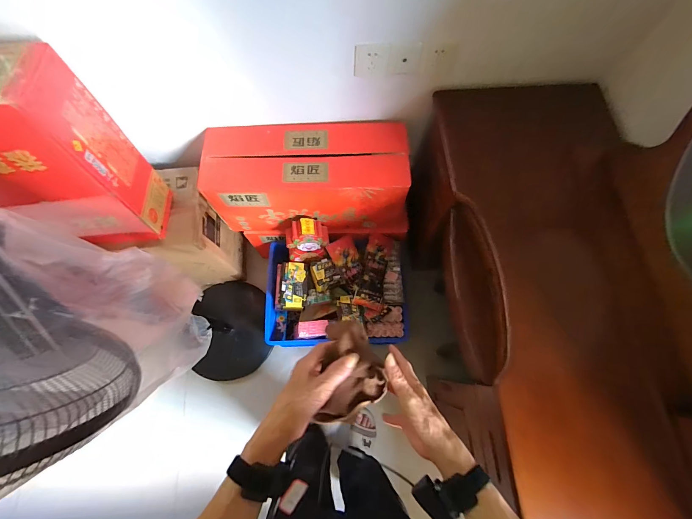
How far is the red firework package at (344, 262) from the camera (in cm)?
112.0
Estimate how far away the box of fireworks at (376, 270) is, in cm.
114.4
